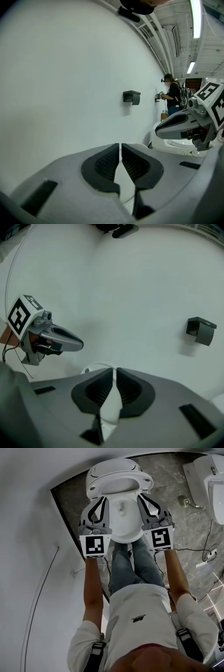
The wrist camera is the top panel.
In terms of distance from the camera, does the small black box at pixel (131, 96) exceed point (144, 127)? no
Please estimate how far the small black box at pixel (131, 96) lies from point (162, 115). ~2.018 meters
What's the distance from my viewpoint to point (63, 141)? ~0.324 meters
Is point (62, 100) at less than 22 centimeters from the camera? no
